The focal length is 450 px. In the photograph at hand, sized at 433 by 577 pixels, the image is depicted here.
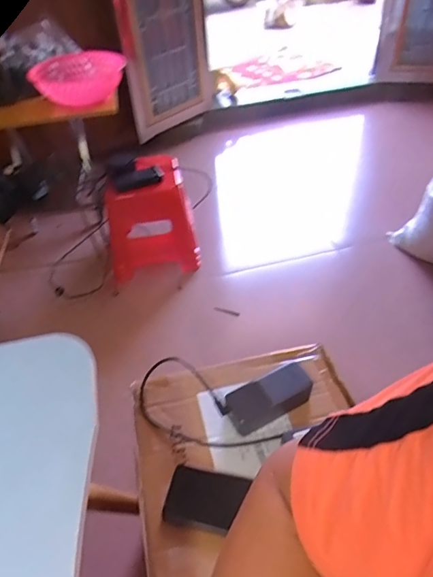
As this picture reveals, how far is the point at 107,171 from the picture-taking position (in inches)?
59.62

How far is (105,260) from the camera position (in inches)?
60.35

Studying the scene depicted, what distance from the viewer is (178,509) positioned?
60.1 centimetres

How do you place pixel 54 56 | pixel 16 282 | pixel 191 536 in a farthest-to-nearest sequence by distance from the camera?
1. pixel 54 56
2. pixel 16 282
3. pixel 191 536

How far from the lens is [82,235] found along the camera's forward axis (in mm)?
1555

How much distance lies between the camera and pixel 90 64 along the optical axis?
1.757m

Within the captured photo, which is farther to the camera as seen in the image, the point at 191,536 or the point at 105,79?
the point at 105,79

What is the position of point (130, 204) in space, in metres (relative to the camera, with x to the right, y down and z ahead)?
(-0.300, -0.293, 1.567)

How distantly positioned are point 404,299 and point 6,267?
1375 mm

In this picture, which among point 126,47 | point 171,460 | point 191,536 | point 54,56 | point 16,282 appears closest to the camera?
point 191,536

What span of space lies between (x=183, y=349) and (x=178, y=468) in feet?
2.723

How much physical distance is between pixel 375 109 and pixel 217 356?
184.2cm

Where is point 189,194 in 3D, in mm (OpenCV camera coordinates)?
(-104, -363, 1744)

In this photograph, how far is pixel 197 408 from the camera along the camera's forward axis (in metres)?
0.707

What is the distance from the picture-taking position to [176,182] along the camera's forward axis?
1.639 m

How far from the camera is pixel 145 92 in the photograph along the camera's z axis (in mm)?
2290

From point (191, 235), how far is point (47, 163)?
54.0 cm

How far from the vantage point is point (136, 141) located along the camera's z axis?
2.473 meters

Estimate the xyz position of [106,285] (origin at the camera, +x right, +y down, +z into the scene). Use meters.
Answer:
(-0.374, -0.010, 1.532)

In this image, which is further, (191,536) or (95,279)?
(95,279)

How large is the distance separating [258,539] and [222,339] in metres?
1.212

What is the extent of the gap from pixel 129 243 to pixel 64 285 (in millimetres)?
278

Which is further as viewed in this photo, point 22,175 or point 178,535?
point 22,175
